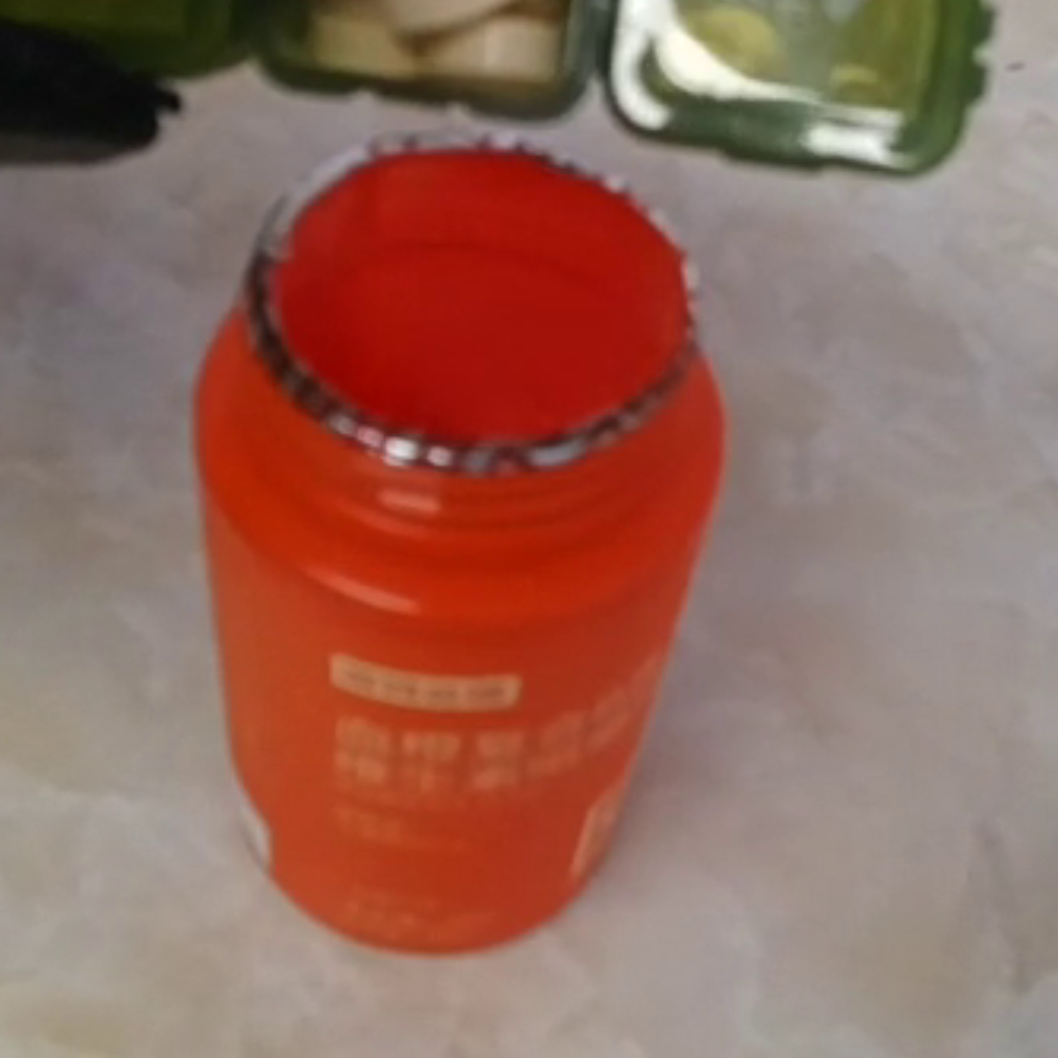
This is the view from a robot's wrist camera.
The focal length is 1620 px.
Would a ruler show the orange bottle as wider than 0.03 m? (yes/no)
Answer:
Yes.
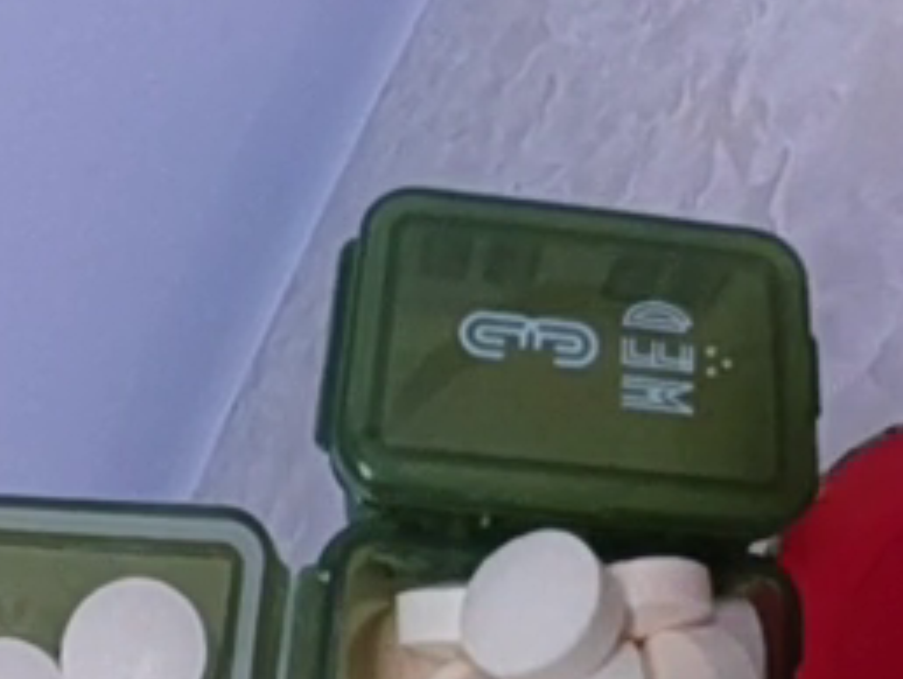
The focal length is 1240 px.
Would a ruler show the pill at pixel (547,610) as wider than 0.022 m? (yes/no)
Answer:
No.
